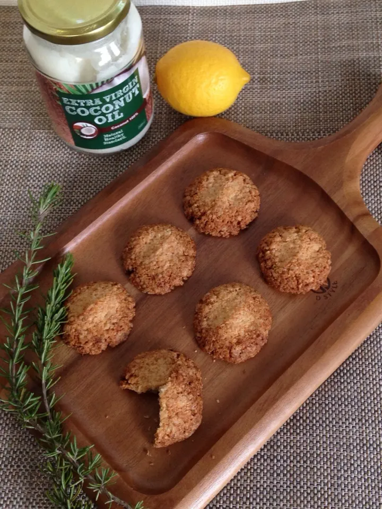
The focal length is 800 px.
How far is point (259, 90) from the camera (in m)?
0.762
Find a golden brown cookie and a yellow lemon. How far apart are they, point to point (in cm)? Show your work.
Golden brown cookie: at (170, 391), depth ~ 59.7 cm
Yellow lemon: at (200, 78), depth ~ 66.3 cm
Gap across the image ~ 25.0 cm
Depth gap = 66.3 - 59.7 = 6.6 cm
Distance = sqrt(gap across the image**2 + depth gap**2) = sqrt(25.0**2 + 6.6**2) = 25.9 cm
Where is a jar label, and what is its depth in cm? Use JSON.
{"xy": [101, 107], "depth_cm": 64.3}
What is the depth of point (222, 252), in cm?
66.5
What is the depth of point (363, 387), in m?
0.645
